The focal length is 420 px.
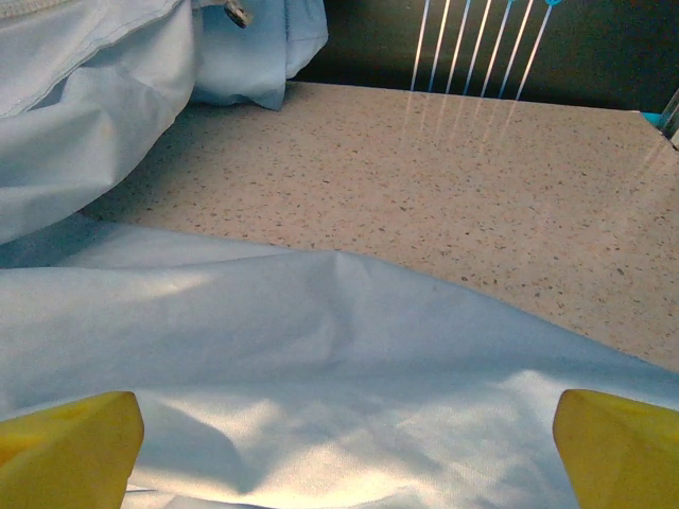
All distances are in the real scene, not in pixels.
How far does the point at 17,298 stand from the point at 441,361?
0.172 metres

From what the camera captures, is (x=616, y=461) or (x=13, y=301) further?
(x=13, y=301)

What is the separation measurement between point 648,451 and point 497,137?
13.01 inches

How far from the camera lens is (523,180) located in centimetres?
31.1

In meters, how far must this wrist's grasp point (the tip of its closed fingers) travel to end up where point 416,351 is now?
0.105

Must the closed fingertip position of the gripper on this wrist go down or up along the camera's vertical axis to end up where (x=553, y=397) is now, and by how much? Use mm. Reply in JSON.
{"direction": "down", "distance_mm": 23}

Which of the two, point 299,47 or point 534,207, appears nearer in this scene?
point 534,207

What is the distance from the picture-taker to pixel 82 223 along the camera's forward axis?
0.801 feet

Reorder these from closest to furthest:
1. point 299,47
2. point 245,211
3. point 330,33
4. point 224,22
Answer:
1. point 245,211
2. point 224,22
3. point 299,47
4. point 330,33

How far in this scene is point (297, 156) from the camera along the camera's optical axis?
31.4 cm

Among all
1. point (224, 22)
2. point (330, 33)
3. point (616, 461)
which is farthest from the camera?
point (330, 33)

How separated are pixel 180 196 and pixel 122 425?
0.208 m

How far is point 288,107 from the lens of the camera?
14.45 inches

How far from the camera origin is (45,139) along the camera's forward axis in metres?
0.179

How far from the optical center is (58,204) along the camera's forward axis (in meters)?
0.189

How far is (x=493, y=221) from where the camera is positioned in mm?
275

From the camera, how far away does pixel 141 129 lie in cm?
21.7

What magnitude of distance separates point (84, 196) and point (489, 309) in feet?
0.668

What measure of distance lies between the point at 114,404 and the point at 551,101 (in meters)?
0.503

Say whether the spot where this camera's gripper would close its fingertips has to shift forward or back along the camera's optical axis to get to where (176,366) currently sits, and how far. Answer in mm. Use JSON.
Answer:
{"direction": "forward", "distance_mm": 73}

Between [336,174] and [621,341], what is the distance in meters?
0.203

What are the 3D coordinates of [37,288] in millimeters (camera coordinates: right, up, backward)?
(-112, -11, -152)

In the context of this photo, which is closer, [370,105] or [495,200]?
[495,200]

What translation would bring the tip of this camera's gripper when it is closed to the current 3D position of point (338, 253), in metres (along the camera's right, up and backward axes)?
(-0.002, 0.037, -0.111)

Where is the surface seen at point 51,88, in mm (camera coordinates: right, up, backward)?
(-140, 82, -198)

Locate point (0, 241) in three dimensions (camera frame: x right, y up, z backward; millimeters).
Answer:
(-144, 7, -173)

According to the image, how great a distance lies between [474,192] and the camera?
11.65 inches
